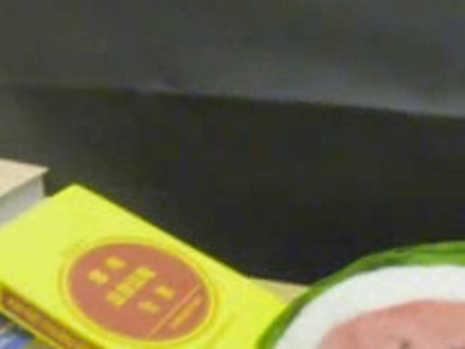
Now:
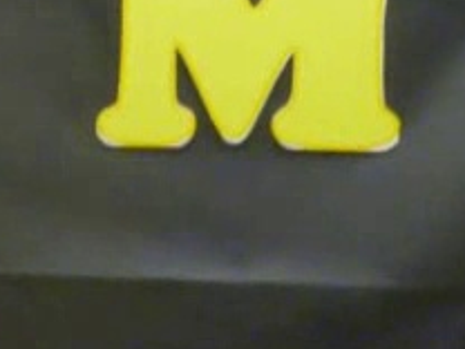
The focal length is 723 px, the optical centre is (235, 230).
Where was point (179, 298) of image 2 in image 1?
[369, 132]
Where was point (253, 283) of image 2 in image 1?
[450, 120]
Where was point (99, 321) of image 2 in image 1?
[280, 153]
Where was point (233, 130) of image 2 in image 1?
out of view
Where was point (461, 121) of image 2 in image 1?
out of view
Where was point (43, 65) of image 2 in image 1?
out of view
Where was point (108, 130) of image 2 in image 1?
out of view
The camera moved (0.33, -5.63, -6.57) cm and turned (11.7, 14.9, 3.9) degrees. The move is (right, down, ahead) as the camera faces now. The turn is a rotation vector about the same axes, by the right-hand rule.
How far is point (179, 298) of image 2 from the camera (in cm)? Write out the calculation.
In image 1: (369, 132)
Lens distortion: too large to triangulate
Estimated depth ≈ 85.0 cm
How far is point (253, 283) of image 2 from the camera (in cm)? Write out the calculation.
In image 1: (450, 120)
Lens distortion: too large to triangulate
Estimated depth ≈ 84.6 cm
